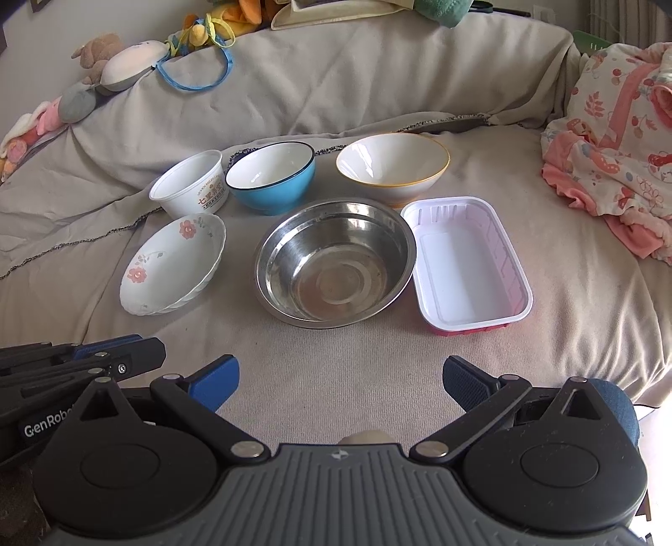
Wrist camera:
Determine whether the floral plate at (173, 262) is positioned at a distance of less than 0.28 metres from the camera. -> No.
Depth-wise, which is further back, the white plastic tub at (191, 187) or point (342, 358)? -> white plastic tub at (191, 187)
how far is it the white plastic tub at (191, 187) to the steel bowl at (334, 262)
Use metres. Just the number. -> 0.267
What's the camera's distance to the steel bowl at (334, 262) in metres? Just the number. -> 0.383
